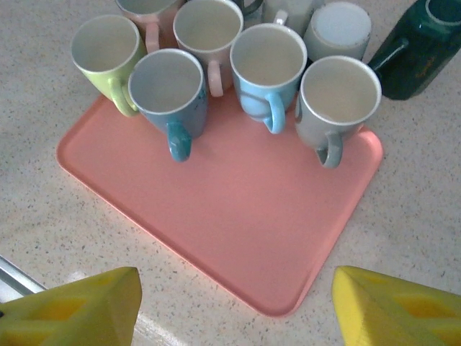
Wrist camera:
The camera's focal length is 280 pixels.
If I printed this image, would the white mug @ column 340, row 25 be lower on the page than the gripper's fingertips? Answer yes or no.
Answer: No.
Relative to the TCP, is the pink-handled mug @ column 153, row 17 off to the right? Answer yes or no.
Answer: no
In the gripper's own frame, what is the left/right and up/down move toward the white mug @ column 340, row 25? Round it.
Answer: Move 12cm to the right and 8cm up.
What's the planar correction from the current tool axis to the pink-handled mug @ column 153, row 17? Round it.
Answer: Shift 9cm to the left and 9cm up.
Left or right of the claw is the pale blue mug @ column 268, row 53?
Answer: Right.
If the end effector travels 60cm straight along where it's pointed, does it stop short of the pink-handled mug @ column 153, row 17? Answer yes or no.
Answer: no
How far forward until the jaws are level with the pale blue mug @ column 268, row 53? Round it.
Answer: 29cm ahead.
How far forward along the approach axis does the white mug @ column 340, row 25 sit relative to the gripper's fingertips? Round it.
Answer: 29cm along the approach axis.
